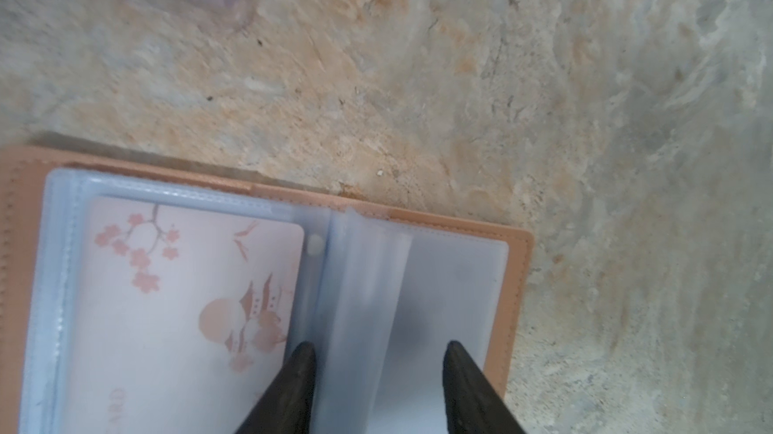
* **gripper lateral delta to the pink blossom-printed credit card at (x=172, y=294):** 5.7 centimeters left
